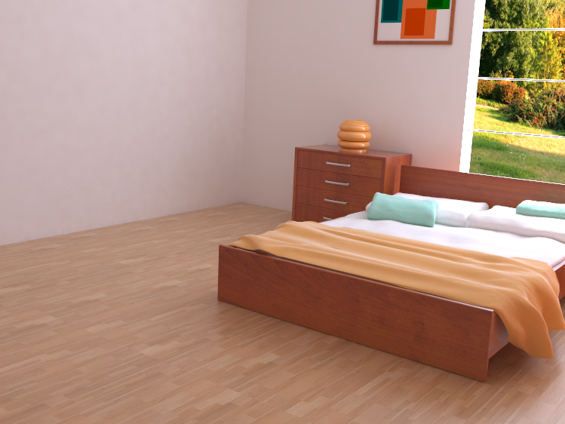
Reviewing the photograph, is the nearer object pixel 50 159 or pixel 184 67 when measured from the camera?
pixel 50 159

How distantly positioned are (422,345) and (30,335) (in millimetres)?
1687

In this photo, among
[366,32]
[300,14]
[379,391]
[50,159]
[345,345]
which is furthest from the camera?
[300,14]

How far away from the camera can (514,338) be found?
8.83ft

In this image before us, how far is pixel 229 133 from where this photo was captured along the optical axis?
235 inches

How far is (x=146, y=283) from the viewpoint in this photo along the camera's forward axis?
3.71m

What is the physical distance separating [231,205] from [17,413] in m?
3.90

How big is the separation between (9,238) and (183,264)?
123 cm

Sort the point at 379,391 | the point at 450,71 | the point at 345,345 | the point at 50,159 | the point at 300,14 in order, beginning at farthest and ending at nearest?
the point at 300,14 > the point at 450,71 > the point at 50,159 > the point at 345,345 > the point at 379,391

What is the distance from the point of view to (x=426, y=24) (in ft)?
16.2

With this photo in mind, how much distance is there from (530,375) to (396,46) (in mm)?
3050

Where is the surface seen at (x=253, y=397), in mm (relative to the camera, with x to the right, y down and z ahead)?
(-105, 675, 2443)

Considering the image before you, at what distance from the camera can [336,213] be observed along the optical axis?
514 centimetres

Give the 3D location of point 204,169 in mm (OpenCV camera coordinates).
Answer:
(-673, -369, 5789)

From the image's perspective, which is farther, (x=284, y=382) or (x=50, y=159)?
(x=50, y=159)

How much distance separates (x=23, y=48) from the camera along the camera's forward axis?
427cm

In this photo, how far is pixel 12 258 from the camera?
13.4ft

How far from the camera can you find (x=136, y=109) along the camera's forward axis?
5088 millimetres

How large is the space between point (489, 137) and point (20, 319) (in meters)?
5.07

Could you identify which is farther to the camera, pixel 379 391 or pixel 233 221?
pixel 233 221

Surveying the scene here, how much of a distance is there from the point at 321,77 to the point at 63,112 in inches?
82.9

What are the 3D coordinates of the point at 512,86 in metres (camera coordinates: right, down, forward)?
(2.26, -1.23, 6.57)

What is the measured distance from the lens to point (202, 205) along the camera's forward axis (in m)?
5.83
